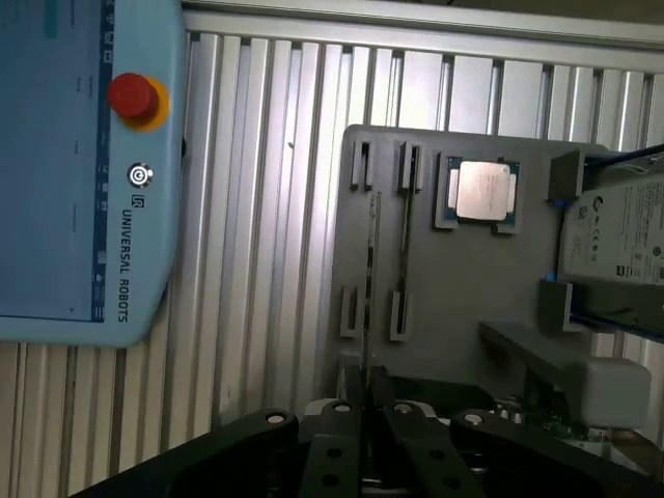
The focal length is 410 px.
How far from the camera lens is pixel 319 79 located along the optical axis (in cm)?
32.2

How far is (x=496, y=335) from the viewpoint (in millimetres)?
286

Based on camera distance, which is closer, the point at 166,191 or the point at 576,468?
the point at 576,468

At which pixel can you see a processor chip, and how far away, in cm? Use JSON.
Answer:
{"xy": [482, 192], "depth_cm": 30.3}

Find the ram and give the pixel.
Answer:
(374, 270)

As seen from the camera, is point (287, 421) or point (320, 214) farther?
point (320, 214)

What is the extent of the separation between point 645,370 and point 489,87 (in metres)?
0.231

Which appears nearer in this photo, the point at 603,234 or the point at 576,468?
the point at 576,468

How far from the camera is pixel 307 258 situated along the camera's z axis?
323 mm

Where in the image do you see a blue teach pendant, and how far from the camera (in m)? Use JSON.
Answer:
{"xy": [72, 157], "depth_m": 0.289}

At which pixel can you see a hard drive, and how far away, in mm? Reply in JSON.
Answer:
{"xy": [618, 234], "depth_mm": 250}

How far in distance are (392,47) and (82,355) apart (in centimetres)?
34.7

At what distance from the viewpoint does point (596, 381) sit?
0.600 ft

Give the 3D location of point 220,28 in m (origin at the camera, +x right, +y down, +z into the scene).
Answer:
(-0.087, -0.177, 0.318)

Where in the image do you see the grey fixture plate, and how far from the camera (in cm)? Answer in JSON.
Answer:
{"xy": [467, 301], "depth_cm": 31.8}

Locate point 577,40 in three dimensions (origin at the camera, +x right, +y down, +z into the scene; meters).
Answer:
(0.198, -0.172, 0.325)

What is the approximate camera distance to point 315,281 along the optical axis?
0.323 metres

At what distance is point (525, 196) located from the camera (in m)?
0.316

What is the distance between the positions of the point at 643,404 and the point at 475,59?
263mm

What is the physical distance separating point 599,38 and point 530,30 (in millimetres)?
55

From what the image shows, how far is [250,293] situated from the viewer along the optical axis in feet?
1.063

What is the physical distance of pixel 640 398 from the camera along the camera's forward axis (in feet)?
0.599
